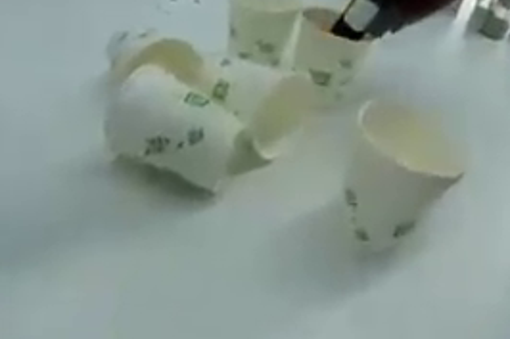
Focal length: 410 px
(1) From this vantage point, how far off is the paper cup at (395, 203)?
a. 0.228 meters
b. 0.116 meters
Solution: a
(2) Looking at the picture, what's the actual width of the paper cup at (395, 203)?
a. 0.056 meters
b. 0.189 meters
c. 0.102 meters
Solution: a
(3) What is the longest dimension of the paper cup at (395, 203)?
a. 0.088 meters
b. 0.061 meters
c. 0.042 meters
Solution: a
